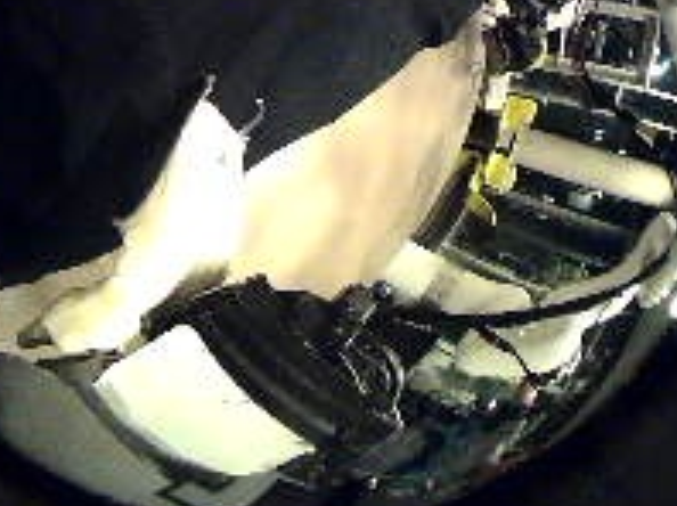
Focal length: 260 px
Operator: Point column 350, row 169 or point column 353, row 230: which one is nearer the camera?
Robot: Point column 350, row 169.
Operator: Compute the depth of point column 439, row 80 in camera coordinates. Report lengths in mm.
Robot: 260 millimetres.
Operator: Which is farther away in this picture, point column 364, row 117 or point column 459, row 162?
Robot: Point column 459, row 162.
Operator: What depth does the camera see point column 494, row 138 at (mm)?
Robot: 2850 millimetres.
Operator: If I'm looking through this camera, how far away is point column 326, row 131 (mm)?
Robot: 168 millimetres.
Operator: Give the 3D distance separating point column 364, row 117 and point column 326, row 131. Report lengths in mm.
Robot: 43 millimetres.
